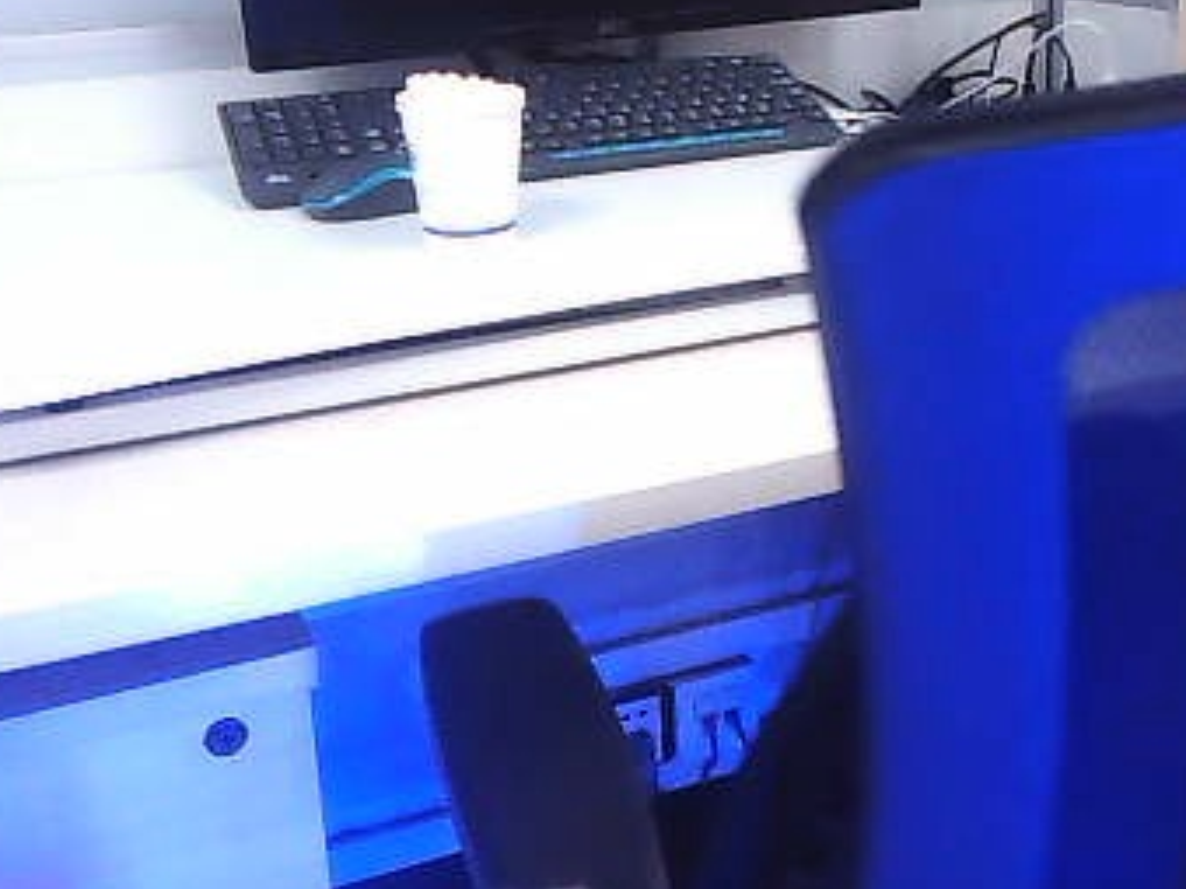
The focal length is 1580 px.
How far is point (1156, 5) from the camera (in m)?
1.435
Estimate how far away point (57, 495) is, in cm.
76.9
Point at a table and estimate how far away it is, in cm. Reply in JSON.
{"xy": [82, 589], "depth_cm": 68.0}
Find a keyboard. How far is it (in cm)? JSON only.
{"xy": [610, 110], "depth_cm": 118.3}
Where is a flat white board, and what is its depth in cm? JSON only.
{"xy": [260, 295], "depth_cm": 88.6}
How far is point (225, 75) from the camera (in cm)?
122.7
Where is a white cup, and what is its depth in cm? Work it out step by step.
Location: (467, 152)
Edges: (456, 236), (462, 75)
Size in pixels = √((462 - 456)² + (236 - 75)²) = 161 px
Real size ≈ 10.0 cm
Depth = focal length × real size / size in pixels = 1580 × 10.0 / 161 = 98.1 cm
